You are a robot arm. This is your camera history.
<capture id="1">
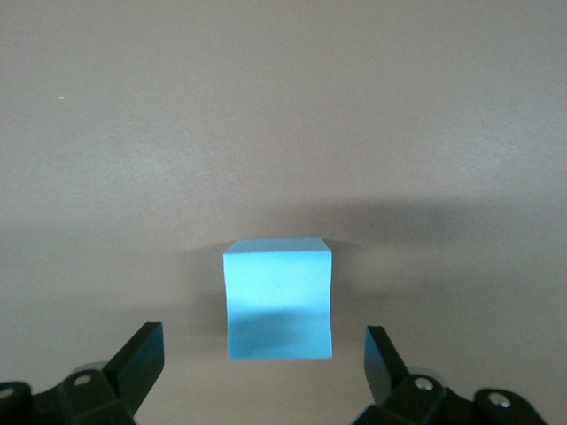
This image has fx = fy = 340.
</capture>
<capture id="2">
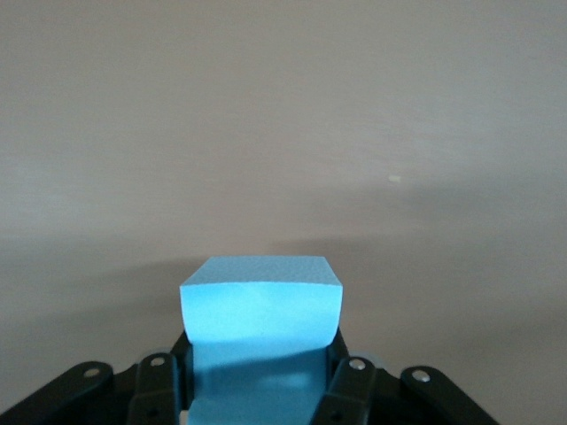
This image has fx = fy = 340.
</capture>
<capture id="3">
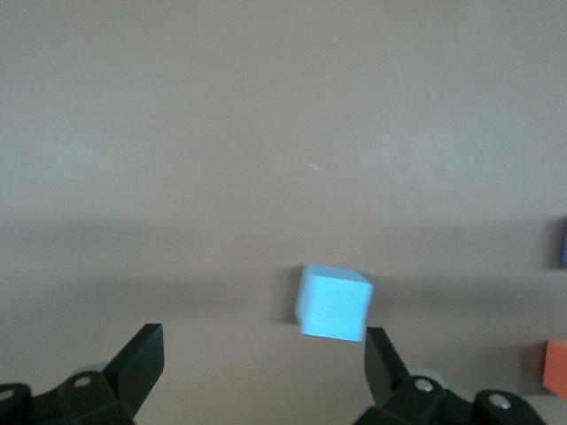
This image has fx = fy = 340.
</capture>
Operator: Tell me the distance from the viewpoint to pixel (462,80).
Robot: 0.390 meters
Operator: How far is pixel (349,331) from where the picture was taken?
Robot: 0.325 meters
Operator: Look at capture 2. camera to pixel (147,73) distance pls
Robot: 0.261 meters
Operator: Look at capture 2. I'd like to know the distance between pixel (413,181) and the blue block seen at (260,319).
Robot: 0.213 meters
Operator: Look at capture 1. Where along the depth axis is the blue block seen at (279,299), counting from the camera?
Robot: 0.177 meters
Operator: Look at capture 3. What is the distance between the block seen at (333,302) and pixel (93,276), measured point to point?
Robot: 0.267 meters
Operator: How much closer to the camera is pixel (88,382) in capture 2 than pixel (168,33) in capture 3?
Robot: 0.265 meters
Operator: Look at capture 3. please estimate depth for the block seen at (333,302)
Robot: 0.325 meters
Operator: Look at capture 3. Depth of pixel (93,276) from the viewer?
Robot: 0.381 meters
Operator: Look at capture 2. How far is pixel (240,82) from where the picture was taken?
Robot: 0.267 meters
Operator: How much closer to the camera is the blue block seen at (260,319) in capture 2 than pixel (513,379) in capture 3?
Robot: 0.292 meters
